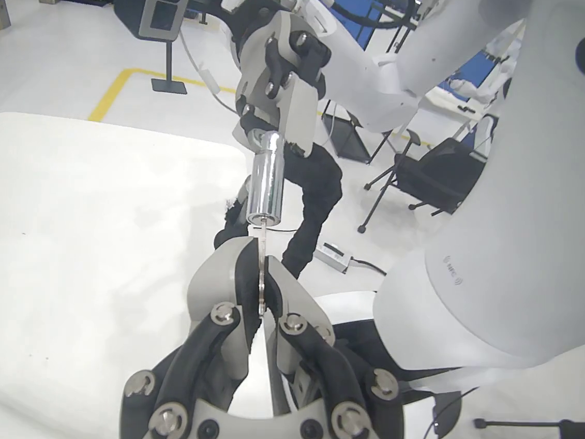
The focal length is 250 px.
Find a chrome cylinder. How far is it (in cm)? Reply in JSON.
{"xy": [266, 193], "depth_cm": 12.4}
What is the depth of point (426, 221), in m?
2.070
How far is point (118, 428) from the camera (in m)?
0.269
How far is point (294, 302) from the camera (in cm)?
10.0
